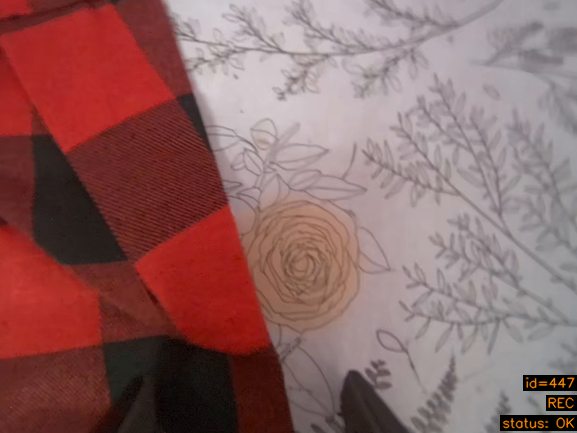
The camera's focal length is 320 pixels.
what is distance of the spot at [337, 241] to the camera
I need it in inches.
4.2 inches

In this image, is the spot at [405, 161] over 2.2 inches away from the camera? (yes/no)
yes

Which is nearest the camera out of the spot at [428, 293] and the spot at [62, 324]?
the spot at [62, 324]

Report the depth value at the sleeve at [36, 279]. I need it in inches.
3.3 inches

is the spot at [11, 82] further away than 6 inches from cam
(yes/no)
no

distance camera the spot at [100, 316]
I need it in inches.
3.4 inches

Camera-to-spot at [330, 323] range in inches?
4.1 inches

